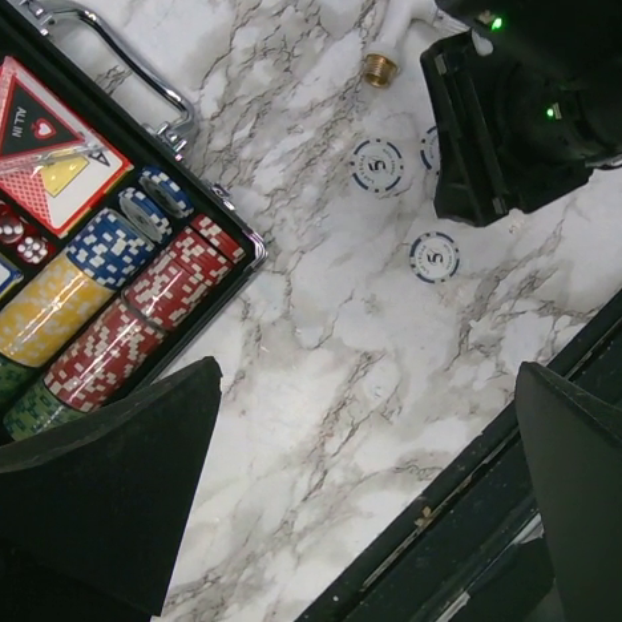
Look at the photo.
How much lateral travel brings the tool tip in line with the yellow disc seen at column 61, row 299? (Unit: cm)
Left 19.3 centimetres.
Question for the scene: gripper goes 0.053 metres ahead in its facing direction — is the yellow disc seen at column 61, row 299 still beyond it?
Yep.
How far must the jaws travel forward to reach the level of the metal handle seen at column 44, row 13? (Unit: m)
~0.259 metres.
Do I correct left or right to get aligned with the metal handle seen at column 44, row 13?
Left.
